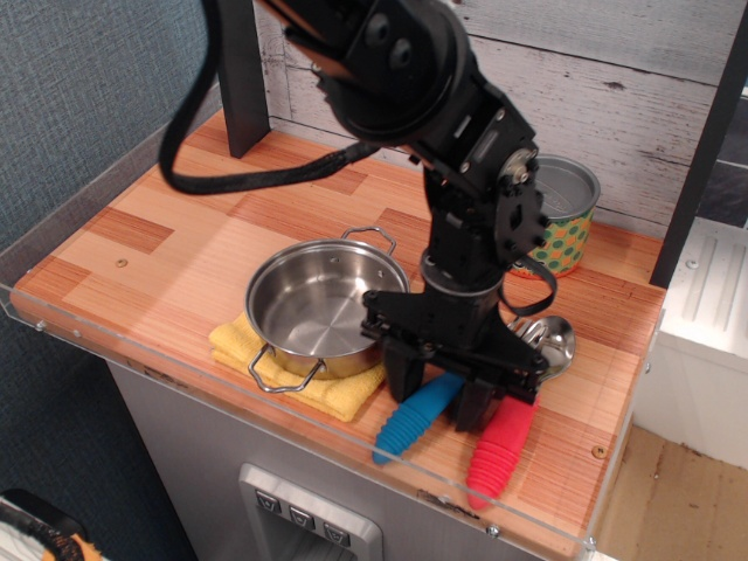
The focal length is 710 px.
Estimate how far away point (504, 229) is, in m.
0.297
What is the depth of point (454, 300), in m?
0.327
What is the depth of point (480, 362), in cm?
37.6
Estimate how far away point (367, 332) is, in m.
0.395
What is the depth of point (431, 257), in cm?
33.4
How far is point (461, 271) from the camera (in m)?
0.323
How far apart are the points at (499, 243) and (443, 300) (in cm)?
5.2
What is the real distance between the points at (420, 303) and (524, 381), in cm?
6.8
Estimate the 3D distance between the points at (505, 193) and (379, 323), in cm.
13.7
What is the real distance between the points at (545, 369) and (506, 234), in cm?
8.6
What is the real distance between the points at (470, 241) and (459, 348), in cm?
7.2
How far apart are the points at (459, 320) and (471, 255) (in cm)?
4.5
